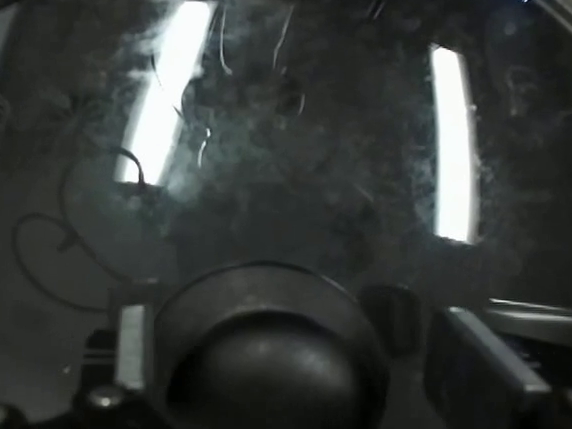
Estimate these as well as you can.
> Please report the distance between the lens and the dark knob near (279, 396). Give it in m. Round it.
Around 0.17 m
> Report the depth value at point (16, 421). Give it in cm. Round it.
Around 11 cm
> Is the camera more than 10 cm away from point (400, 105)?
Yes
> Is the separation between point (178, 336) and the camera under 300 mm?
Yes
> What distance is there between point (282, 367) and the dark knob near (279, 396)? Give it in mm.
Around 7 mm
